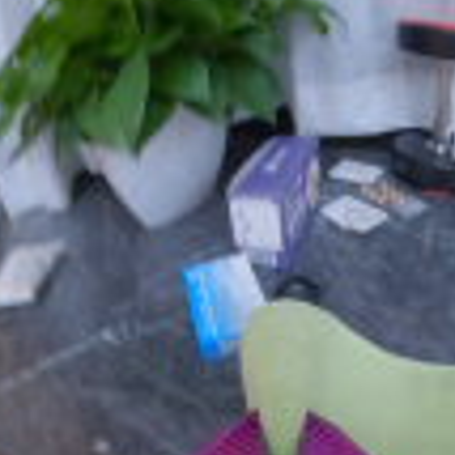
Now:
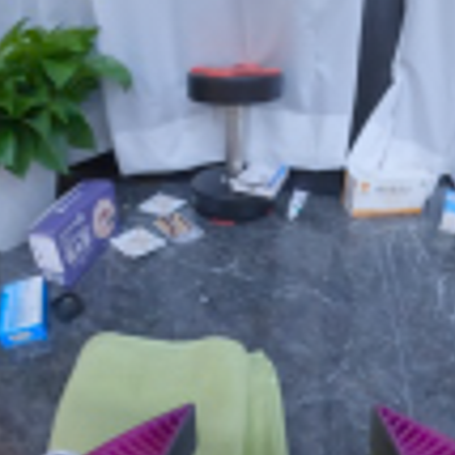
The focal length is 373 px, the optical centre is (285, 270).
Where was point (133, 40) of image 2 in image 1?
out of view
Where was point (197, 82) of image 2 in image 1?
[412, 34]
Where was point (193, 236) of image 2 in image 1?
[415, 208]
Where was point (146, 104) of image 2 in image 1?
[340, 54]
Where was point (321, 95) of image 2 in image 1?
out of view
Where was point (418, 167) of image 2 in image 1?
out of view
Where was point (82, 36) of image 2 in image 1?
out of view
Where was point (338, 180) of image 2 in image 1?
out of view
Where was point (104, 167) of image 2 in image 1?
[263, 130]
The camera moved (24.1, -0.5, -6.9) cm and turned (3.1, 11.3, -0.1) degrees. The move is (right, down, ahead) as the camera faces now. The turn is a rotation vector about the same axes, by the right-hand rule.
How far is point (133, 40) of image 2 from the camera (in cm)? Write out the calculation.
Same point in image 1: out of view, so can't triangulate
Estimated depth ≈ 51.1 cm
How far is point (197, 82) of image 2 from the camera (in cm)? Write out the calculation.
Same point in image 1: (412, 34)
Lens distortion: too large to triangulate
Estimated depth ≈ 53.2 cm
